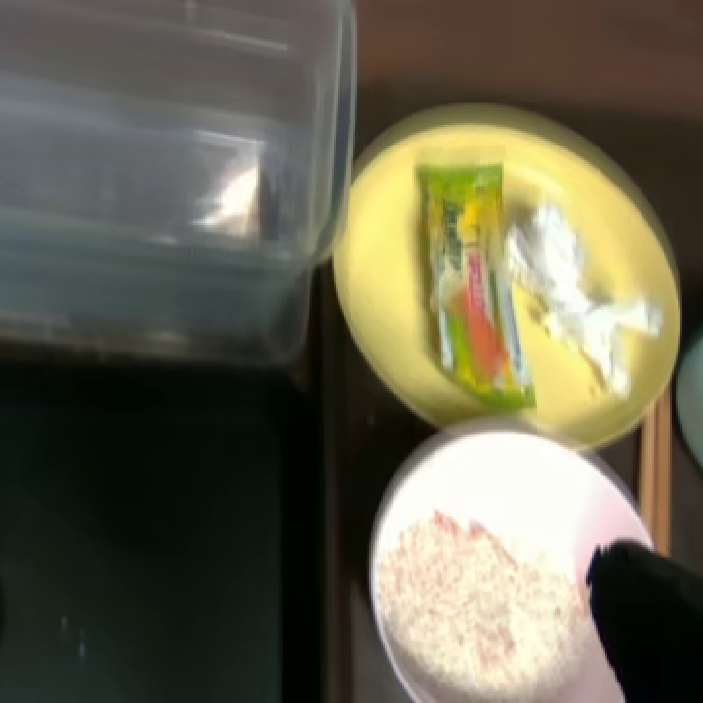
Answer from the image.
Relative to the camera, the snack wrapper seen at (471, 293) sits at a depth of 31.9 centimeters.
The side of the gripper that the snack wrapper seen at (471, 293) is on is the right.
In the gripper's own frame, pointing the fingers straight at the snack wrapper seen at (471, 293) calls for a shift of 9.0 centimeters right and 4.2 centimeters down.
